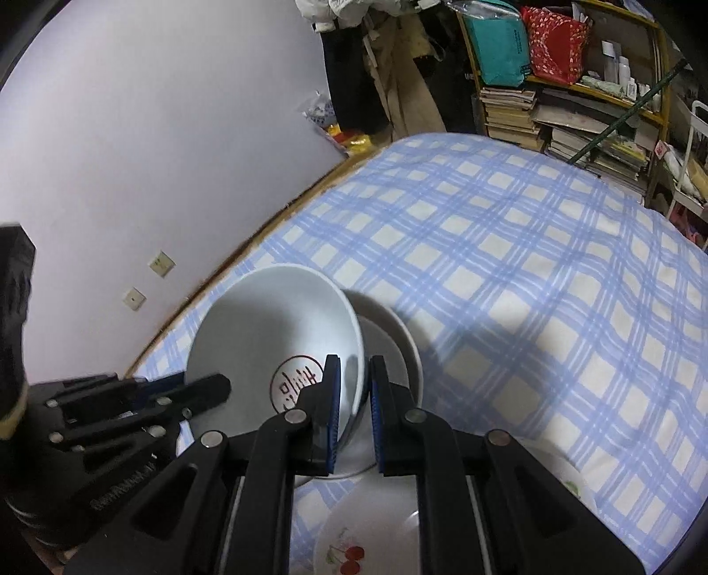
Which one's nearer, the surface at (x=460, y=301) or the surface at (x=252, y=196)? The surface at (x=460, y=301)
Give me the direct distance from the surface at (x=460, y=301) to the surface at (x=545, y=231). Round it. 0.13 m
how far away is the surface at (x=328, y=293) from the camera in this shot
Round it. 0.14 m
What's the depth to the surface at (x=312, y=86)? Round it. 0.89 m
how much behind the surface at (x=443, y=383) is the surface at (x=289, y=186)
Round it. 0.92 m
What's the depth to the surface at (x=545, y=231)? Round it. 0.23 m
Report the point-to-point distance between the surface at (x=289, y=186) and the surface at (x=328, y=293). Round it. 1.12 m
